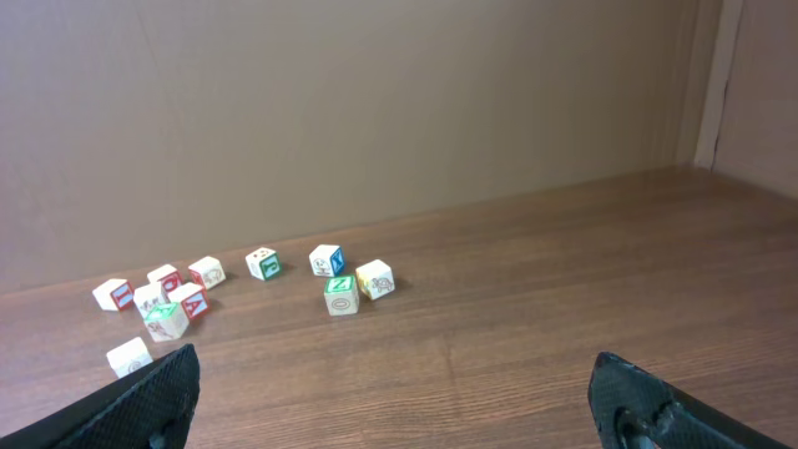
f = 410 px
Operator: Under 20 inches from my fingertips to the green-trimmed cube at pixel x=342, y=297?
Robot: Yes
Operator: What's the distance between the gripper's fingertips and the pale cube at pixel x=129, y=357? A rough figure will do.
Robot: Approximately 15 inches
